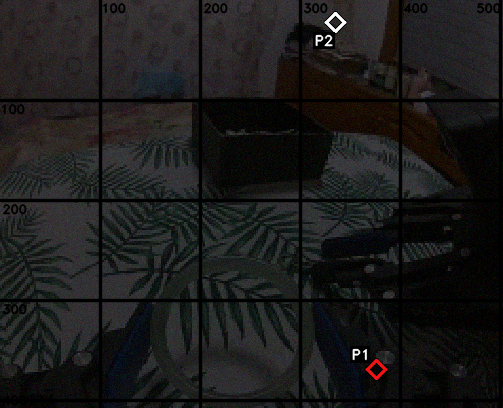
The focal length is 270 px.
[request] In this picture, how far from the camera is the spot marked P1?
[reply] approximately 65 millimeters
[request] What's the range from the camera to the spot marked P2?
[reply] approximately 1783 millimeters
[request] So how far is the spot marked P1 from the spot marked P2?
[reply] approximately 2390 millimeters
